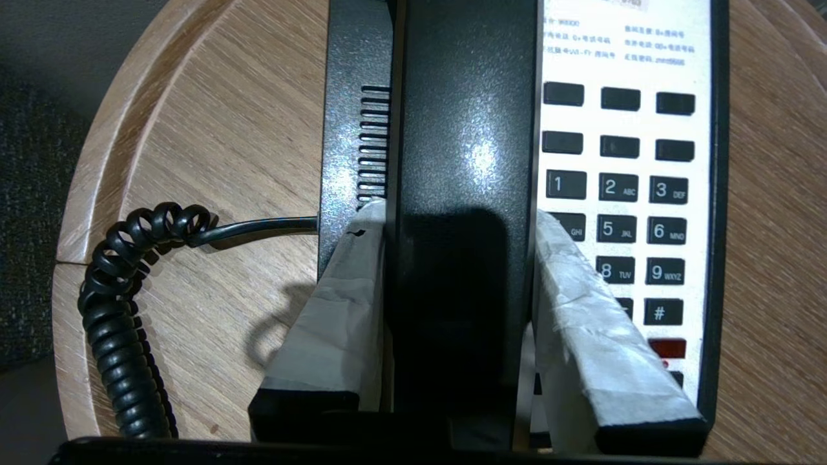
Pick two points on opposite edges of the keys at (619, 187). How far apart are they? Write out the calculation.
Physical size ≈ 1.5 cm
Edges: (599, 187), (638, 187)
Size in the image = 638 - 599 = 39 px
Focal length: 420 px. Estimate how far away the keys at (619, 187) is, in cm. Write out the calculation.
Depth = focal length × physical size / size in the image = 420 × 1.5 / 39 = 16.2 cm
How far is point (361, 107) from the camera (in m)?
0.14
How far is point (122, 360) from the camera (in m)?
0.15
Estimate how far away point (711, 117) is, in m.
0.16
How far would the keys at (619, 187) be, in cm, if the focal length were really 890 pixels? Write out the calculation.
Depth = focal length × physical size / size in the image = 890 × 1.5 / 39 = 34.2 cm
